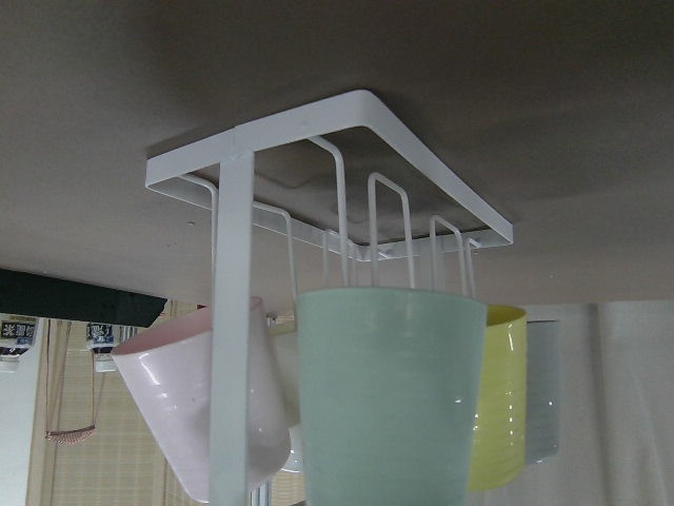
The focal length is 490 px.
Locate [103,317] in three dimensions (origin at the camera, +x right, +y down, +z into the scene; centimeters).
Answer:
(-31.7, 8.4, 66.3)

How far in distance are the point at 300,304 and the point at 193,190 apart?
0.123m

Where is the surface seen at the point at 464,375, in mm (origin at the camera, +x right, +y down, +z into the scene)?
(45, 42, 171)

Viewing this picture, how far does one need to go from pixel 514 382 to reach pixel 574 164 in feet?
0.384

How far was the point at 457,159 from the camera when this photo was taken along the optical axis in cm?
25.0

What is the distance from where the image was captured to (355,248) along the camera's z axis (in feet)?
1.382

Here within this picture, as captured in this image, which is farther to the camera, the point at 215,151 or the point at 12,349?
the point at 12,349

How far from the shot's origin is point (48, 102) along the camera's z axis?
0.641 ft

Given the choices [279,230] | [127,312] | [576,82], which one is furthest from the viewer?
[127,312]

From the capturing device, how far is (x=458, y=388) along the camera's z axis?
16.9 cm

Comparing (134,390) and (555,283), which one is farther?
(555,283)

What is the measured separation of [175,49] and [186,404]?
144 millimetres

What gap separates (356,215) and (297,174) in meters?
0.084

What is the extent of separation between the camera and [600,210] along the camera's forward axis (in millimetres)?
334

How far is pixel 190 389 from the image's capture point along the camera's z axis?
21.3 cm

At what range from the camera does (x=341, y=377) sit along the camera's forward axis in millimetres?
167

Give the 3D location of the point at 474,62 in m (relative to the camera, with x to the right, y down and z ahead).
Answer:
(0.047, -0.067, 0.170)

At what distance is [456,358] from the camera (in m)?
0.168

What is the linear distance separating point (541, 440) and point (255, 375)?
176 millimetres

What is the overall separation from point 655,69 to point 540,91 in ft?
0.125

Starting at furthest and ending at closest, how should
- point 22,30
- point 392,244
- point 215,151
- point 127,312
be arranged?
1. point 127,312
2. point 392,244
3. point 215,151
4. point 22,30

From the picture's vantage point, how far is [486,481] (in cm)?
23.1

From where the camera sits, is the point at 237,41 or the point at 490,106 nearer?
the point at 237,41
